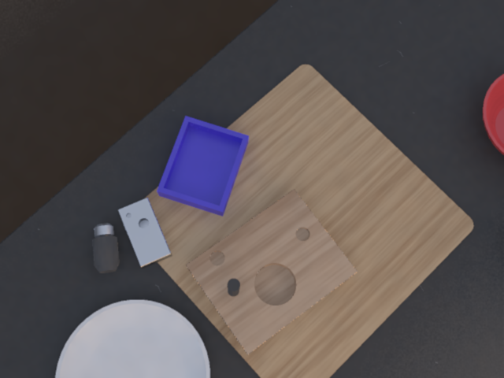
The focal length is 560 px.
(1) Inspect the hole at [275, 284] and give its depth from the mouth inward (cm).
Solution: 1.2
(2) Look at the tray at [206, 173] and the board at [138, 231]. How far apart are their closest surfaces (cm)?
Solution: 1.1
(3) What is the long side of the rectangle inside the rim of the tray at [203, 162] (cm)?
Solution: 7.4
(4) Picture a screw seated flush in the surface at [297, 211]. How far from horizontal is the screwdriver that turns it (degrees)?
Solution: 90
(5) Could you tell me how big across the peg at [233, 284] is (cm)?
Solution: 1.1
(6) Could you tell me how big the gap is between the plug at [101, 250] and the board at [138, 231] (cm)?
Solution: 1.0
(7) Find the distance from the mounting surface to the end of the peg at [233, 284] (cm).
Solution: 5.1
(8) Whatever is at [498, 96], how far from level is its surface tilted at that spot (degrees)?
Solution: 50
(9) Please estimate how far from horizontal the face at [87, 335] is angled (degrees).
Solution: 30
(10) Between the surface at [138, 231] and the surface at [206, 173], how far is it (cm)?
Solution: 8.9
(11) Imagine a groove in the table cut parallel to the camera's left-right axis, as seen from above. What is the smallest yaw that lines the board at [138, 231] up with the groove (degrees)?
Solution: 66
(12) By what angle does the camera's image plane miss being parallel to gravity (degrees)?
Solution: 74
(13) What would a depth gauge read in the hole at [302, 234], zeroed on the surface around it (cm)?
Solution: 0.5
